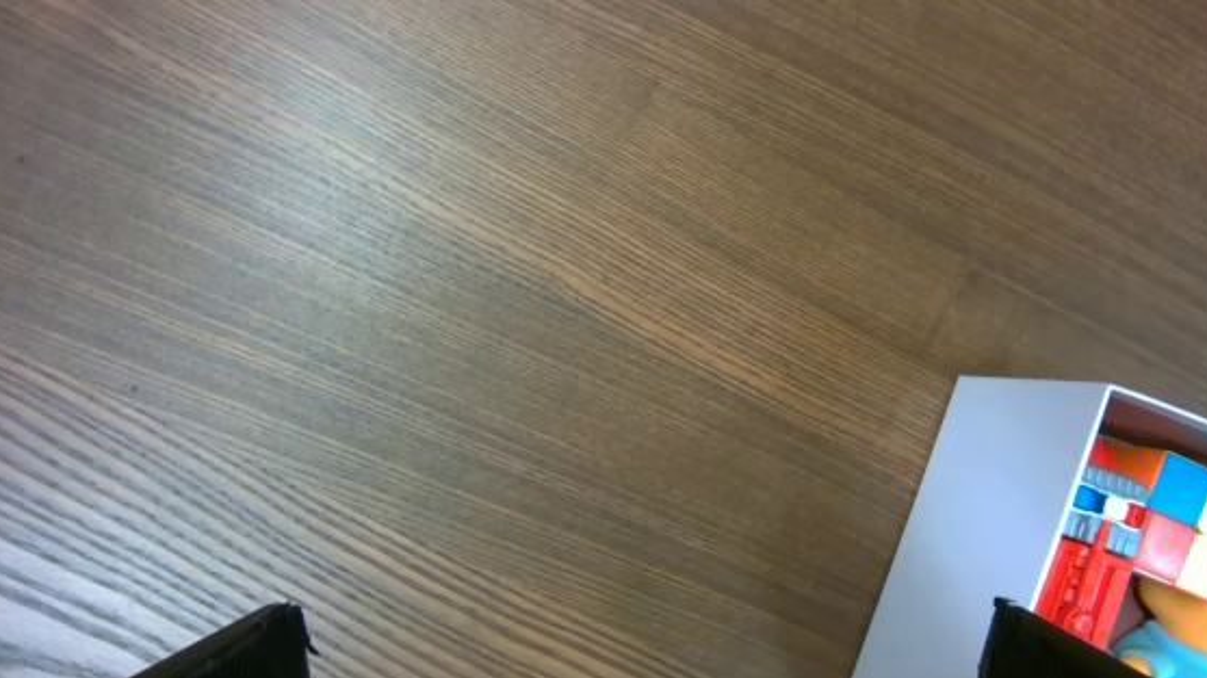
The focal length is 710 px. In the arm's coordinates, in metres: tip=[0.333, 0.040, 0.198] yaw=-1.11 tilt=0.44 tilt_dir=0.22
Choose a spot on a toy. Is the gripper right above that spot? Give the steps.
Toy: at (1179, 648)
Where the gripper would land: (591, 456)
Gap right in the picture: about 0.262 m
Gap up in the picture: about -0.084 m
Picture right, in the arm's axes = (cos(yaw), sin(yaw)) = (cos(-1.11), sin(-1.11)) = (0.445, -0.896)
Picture up, in the arm's axes = (-sin(yaw), cos(yaw)) = (0.896, 0.445)
Move = gap right * picture right + gap up * picture up = 0.262 * (0.445, -0.896) + (-0.084) * (0.896, 0.445) = (0.041, -0.272) m
Goal = tip + move = (0.333, 0.040) + (0.041, -0.272) = (0.374, -0.232) m
Distance to move = sqrt(0.041^2 + (-0.272)^2) = 0.275 m
Lined up (within 0.02 m)? 0.275 >= 0.02, so no
